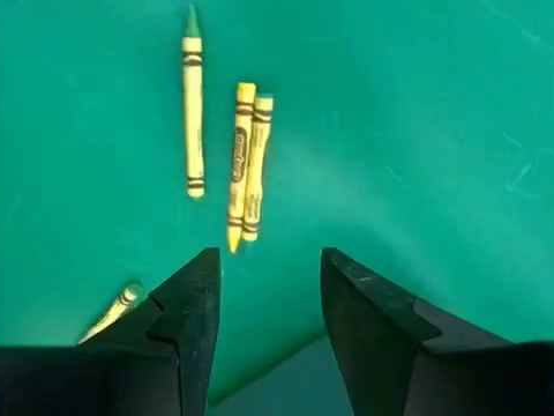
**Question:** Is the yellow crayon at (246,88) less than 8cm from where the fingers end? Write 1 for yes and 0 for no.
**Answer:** 0

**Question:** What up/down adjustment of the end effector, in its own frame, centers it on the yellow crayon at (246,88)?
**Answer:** up 4.5cm

